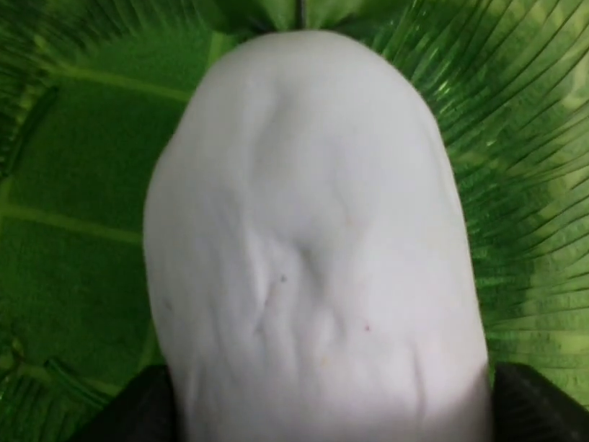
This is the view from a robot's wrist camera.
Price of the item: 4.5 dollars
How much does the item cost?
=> The item costs 4.5 dollars.
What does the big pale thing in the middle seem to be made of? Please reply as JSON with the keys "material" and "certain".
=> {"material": "something soft-looking and matte, perhaps rubber, clay or dough", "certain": false}
What distance is the spot at pixel column 127, row 342 from the camera at in centimeters? Answer in a sentence.
=> From the viewpoint of this photo, the spot at pixel column 127, row 342 is 17.5 centimetres away.
From where this photo was taken, how far away is the point at column 307, row 246 in centimeters? Answer in a sentence.
=> From where the picture was taken, the point at column 307, row 246 is about 9.6 centimetres away.
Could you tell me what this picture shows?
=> A smooth, whitish, rounded object with a few dents and tiny dark specks fills the middle of the view, in front of a green surface with a leaf-like pattern.
